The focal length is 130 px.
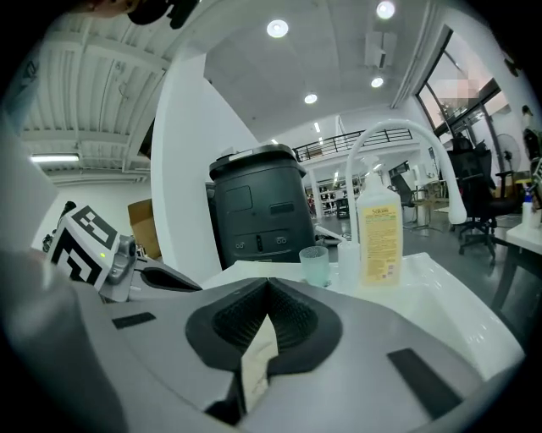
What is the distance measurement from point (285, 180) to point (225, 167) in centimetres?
33.1

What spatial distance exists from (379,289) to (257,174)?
655 millimetres

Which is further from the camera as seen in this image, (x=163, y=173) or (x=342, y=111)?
(x=342, y=111)

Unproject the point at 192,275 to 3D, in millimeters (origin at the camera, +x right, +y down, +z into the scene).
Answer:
(-371, 288, 525)

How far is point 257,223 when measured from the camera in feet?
2.137

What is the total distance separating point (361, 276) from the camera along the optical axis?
0.252 m

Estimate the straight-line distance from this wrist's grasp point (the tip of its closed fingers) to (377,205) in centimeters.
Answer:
25.9

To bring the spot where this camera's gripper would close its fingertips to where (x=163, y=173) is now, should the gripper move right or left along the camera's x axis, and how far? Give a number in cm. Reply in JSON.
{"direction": "left", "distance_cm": 47.6}

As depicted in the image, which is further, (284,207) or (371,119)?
(371,119)

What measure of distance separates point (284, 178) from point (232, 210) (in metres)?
0.325

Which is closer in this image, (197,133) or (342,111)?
(197,133)

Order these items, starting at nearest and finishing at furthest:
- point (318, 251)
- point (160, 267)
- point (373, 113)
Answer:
1. point (160, 267)
2. point (318, 251)
3. point (373, 113)

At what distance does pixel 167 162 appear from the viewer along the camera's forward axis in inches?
18.92

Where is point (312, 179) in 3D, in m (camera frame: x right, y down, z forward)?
(1.965, -1.641, 5.616)

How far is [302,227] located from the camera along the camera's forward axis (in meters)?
0.635

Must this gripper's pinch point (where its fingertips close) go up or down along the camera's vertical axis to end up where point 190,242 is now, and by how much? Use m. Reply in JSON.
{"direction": "down", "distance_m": 0.078}

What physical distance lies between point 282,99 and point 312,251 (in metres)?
5.661

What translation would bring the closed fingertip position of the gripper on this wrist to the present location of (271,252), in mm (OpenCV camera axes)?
(13, 139, 538)

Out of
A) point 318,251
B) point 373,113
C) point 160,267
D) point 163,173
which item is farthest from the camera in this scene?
point 373,113

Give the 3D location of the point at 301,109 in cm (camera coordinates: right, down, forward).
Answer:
(126.7, -435.9, 430.6)

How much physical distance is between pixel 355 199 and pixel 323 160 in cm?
619.2

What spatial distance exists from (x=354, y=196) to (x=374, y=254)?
0.136m

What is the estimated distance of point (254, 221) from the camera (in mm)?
655

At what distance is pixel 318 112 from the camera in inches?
174.36

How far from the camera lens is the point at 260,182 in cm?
64.1

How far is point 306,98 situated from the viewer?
3.772 metres

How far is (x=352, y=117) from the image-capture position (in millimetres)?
4203
